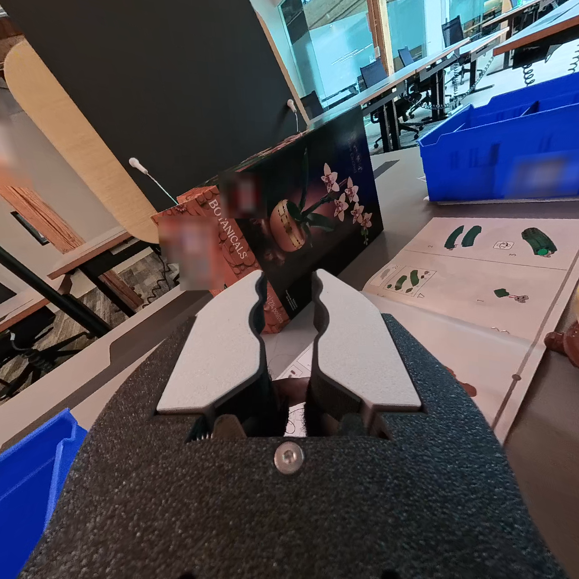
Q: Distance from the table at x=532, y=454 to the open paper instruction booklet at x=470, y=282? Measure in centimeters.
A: Around 16.8 centimeters
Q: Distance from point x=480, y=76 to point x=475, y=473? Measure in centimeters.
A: Around 570.5 centimeters
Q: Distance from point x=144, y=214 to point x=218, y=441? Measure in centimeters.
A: Around 33.4 centimeters
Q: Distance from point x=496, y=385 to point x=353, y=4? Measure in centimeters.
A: Around 663.3 centimeters
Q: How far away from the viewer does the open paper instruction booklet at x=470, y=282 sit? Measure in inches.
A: Around 10.5 inches
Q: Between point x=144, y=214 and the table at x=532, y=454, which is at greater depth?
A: Point x=144, y=214
